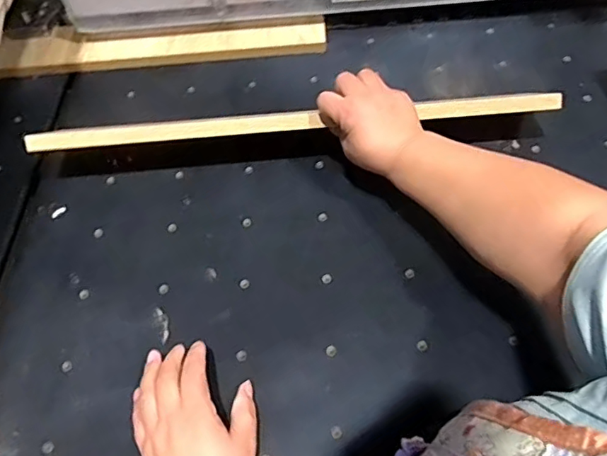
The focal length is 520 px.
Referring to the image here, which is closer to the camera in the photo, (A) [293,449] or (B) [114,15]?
(A) [293,449]

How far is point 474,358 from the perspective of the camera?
18.28 inches

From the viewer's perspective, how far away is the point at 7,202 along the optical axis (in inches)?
24.20

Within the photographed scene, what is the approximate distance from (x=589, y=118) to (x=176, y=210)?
0.491 metres

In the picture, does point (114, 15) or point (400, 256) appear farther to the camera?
point (114, 15)

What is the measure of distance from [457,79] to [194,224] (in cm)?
37.7

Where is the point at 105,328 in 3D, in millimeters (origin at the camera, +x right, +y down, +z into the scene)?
(-192, 98, 508)

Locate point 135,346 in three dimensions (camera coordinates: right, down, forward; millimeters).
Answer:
(-159, 112, 495)

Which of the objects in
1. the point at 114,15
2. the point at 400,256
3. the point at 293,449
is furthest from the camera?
the point at 114,15

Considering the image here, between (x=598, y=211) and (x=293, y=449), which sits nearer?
(x=598, y=211)

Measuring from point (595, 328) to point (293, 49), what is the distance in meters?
0.542

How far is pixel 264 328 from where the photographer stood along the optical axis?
1.630 ft

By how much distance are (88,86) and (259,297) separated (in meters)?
0.416

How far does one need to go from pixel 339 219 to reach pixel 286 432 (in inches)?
8.73

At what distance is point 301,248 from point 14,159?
0.383 metres

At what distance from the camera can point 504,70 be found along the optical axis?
0.668 meters

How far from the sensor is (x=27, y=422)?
0.462m

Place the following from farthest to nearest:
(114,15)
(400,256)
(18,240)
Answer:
(114,15) → (18,240) → (400,256)

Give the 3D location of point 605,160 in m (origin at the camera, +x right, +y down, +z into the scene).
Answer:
(0.342, -0.077, 0.595)

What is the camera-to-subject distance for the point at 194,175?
0.612 meters

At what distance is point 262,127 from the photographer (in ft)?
1.826

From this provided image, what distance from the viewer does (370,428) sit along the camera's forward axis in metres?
0.435

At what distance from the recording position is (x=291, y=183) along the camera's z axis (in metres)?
0.594
